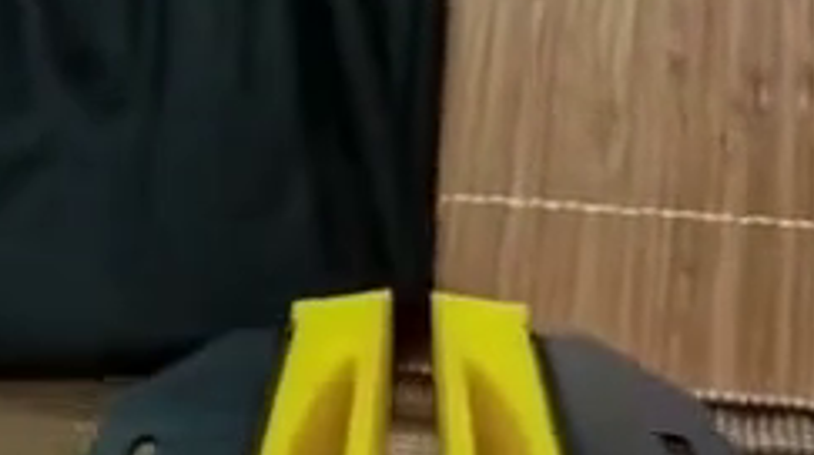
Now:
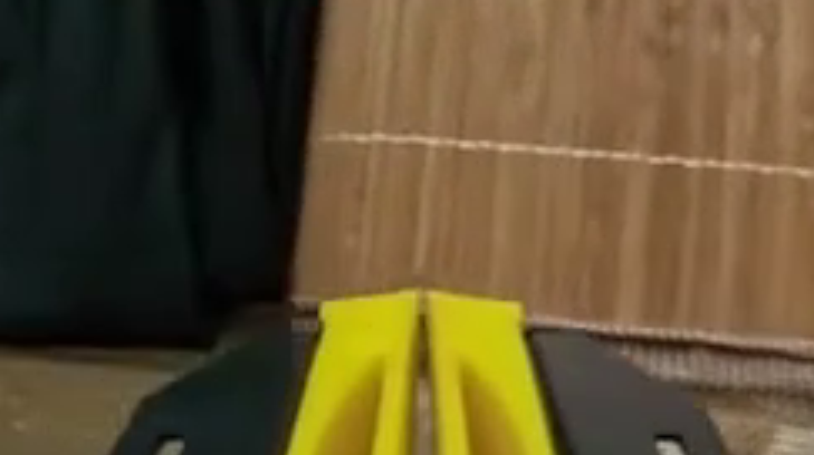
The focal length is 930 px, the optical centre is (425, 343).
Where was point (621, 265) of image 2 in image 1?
[713, 327]
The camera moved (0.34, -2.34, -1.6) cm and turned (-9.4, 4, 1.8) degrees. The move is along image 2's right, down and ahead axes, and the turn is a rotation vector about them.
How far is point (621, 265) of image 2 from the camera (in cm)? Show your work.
Same point in image 1: (713, 327)
Lens distortion: too large to triangulate
Depth by eye ≈ 24.7 cm
